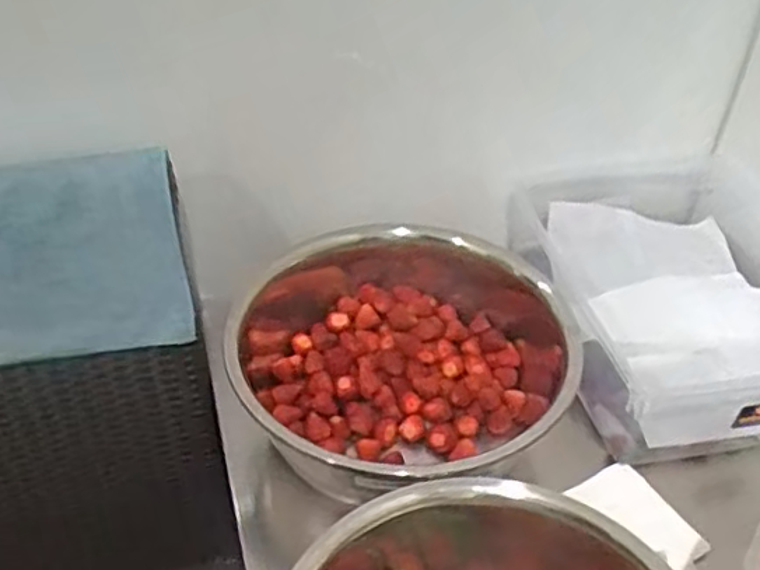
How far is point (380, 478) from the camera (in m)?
0.724
